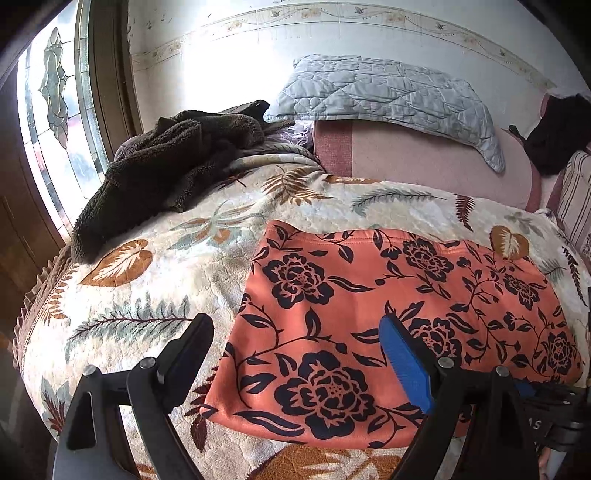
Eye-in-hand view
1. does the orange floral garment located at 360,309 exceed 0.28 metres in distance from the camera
Nope.
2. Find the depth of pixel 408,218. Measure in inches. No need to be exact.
14 inches, roughly.
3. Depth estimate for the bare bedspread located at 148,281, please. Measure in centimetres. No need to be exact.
It's about 27 centimetres away.
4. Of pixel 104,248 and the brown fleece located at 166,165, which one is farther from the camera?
My answer is the brown fleece located at 166,165.
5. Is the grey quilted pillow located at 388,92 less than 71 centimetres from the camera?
Yep.
